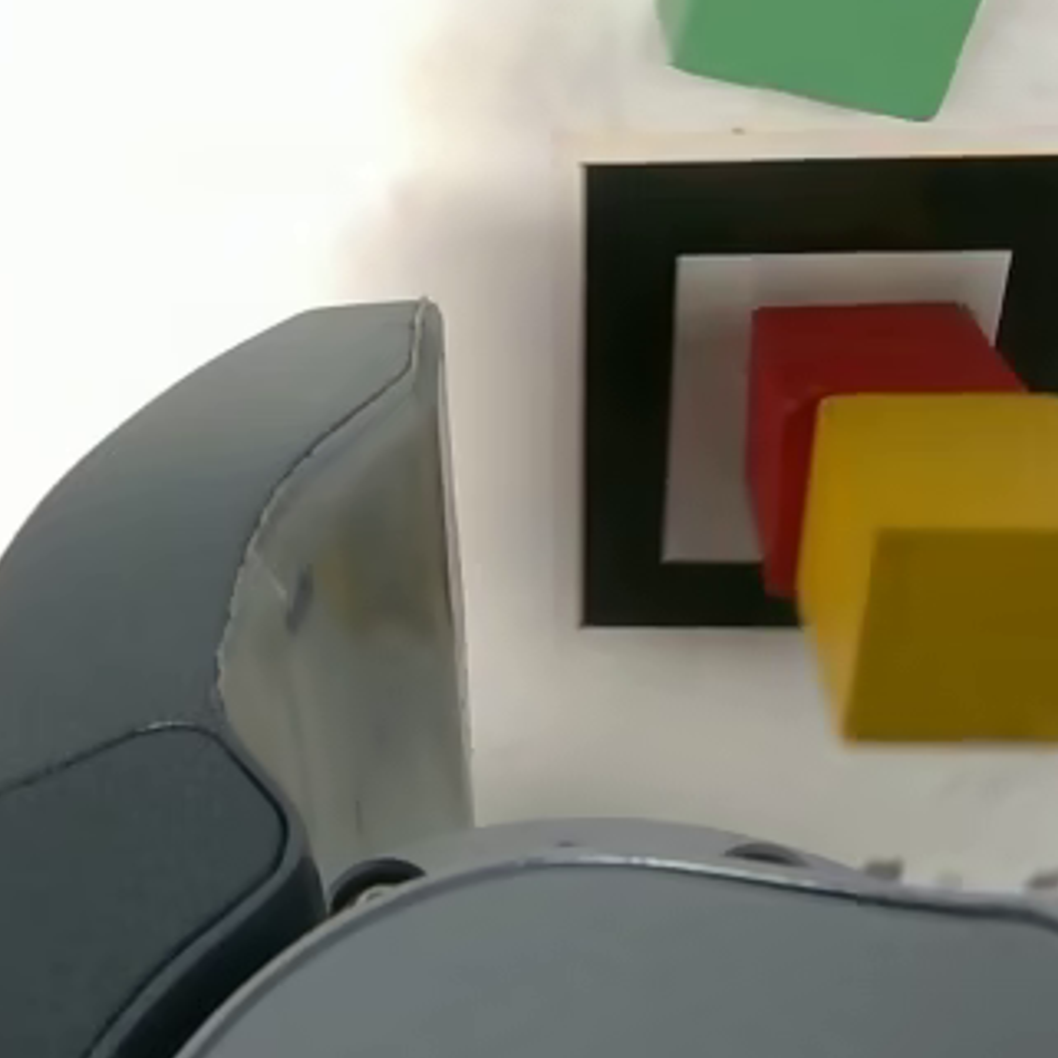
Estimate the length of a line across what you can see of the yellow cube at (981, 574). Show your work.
Physical span ≈ 5.4 cm
Edges: (979, 738), (984, 395)
Span in the image = √((984 − 979)² + (738 − 395)²) = 343 px
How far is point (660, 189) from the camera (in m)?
0.24
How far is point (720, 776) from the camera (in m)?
0.31
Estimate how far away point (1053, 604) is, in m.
0.18
